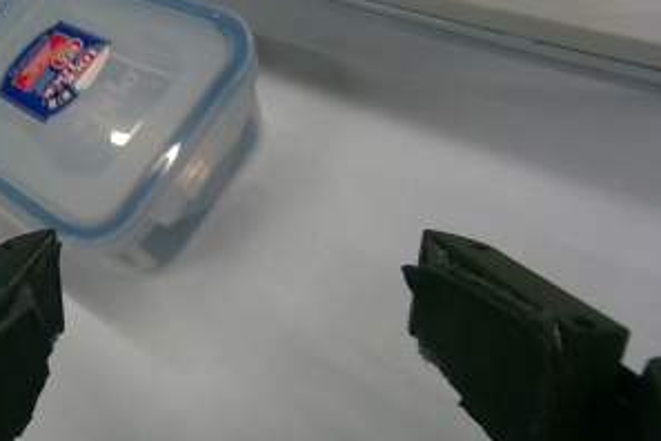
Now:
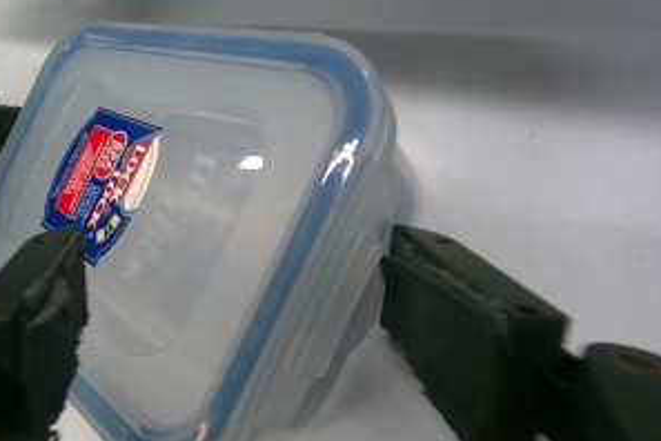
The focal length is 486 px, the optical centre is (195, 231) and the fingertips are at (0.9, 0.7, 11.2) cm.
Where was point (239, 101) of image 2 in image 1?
[168, 37]
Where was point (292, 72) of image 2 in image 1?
[206, 26]
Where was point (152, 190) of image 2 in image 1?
[99, 79]
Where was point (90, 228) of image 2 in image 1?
[43, 98]
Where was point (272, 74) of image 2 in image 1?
[193, 26]
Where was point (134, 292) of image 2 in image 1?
[76, 141]
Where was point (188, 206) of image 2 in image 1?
[125, 91]
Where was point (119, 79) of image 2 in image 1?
[79, 4]
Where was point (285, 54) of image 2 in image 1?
[203, 14]
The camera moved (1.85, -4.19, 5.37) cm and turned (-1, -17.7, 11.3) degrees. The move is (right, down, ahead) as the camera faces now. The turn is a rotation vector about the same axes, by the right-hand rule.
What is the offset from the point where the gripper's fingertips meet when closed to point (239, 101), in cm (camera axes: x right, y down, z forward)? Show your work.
In image 1: (168, 37)
Lens distortion: small
Corrected for the turn = (168, 37) rotated by (1, 17.7, -11.3) degrees = (280, 18)
Shift in y = 18 - 101 = -83 px
Pixels from centre = 18 - 231 = -213 px
Depth = (focal length × move down - pixels from centre × move ahead) / shift = (486 × (-4.19) - (-213) × 5.37) / (-83) = (-2036.34 - (-1143.81)) / (-83) = -892.53 / (-83) = 10.8 cm
Right of the camera = (x - centre x) × depth / focal length = (239 - 195) × 10.8 / 486 = 1.0 cm
Down from the camera = (y - centre y) × depth / focal length = (101 - 231) × 10.8 / 486 = -2.9 cm
Offset = (right, down, depth) - fingertips = (1.0, -2.9, 10.8) - (0.9, 0.7, 11.2) = (0.1, -3.6, -0.4) cm
If I closed now, would that point be between the fingertips? no
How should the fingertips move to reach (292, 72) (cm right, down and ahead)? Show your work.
In image 1: (206, 26)
Lens distortion: small
Corrected for the turn = (206, 26) rotated by (1, 17.7, -11.3) degrees = (317, -7)
Shift in y = -7 - 72 = -79 px
Pixels from centre = -7 - 231 = -238 px
Depth = (focal length × move down - pixels from centre × move ahead) / shift = (486 × (-4.19) - (-238) × 5.37) / (-79) = (-2036.34 - (-1278.06)) / (-79) = -758.28 / (-79) = 9.6 cm
Right of the camera = (x - centre x) × depth / focal length = (292 - 195) × 9.6 / 486 = 1.9 cm
Down from the camera = (y - centre y) × depth / focal length = (72 - 231) × 9.6 / 486 = -3.1 cm
Offset = (right, down, depth) - fingertips = (1.9, -3.1, 9.6) - (0.9, 0.7, 11.2) = (1.0, -3.8, -1.6) cm
If I closed now, would that point be between the fingertips? no
